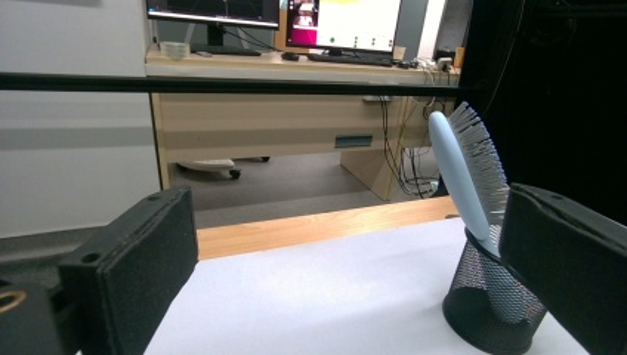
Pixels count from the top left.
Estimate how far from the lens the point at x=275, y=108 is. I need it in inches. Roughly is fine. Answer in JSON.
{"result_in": 55}

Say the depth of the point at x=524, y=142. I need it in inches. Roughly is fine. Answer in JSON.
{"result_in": 59}

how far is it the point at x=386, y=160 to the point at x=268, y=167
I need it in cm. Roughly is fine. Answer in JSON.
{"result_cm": 80}

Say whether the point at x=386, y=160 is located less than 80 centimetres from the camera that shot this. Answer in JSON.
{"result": false}

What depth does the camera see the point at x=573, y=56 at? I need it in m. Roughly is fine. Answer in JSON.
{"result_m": 1.26}

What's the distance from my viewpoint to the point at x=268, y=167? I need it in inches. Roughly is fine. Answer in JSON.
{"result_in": 85}

